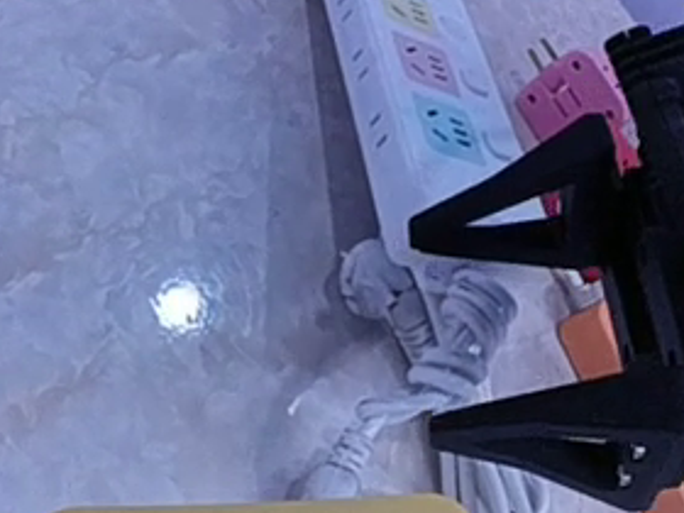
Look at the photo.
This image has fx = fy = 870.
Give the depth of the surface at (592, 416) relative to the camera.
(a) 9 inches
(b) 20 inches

a

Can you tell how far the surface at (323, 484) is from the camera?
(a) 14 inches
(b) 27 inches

a

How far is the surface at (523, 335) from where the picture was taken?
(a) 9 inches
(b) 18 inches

b

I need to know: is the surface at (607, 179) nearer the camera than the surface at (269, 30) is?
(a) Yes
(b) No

a

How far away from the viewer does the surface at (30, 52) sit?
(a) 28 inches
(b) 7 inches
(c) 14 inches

c

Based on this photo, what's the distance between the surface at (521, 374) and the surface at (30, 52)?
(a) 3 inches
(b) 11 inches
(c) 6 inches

b

